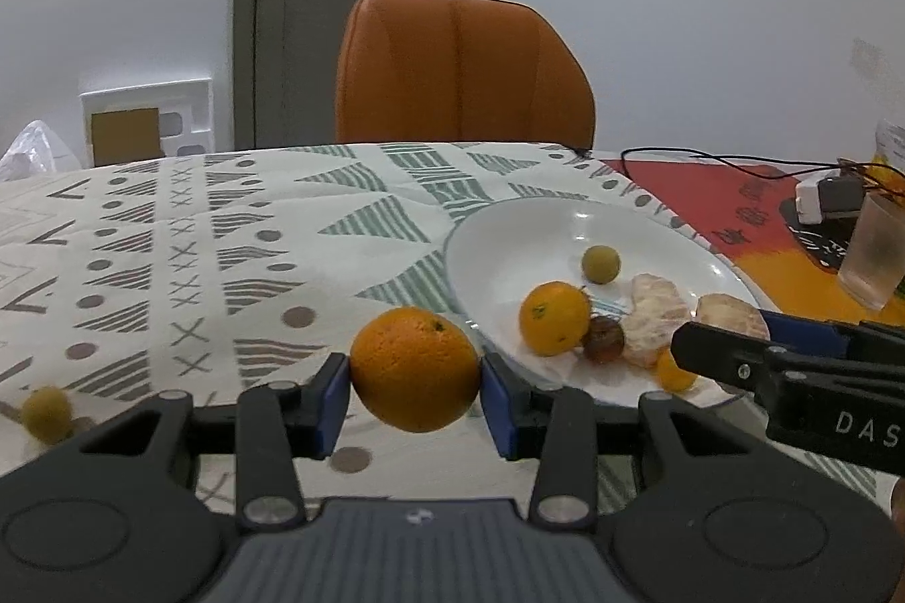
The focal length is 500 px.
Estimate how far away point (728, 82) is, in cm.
82.6
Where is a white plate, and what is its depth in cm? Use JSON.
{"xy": [510, 234], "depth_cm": 32.9}
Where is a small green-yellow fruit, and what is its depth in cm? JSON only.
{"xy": [599, 263], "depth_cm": 32.0}
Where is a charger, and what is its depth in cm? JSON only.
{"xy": [820, 201], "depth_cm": 48.1}
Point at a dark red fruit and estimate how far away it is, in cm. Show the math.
Position in the image: (605, 340)
Endpoints: (603, 315), (603, 364)
Size in pixels = 364 - 315 = 49 px
True size ≈ 2.6 cm
Depth = focal length · true size / size in pixels = 500 · 2.6 / 49 = 26.5 cm
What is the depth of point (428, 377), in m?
0.136
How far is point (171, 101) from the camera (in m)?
1.432
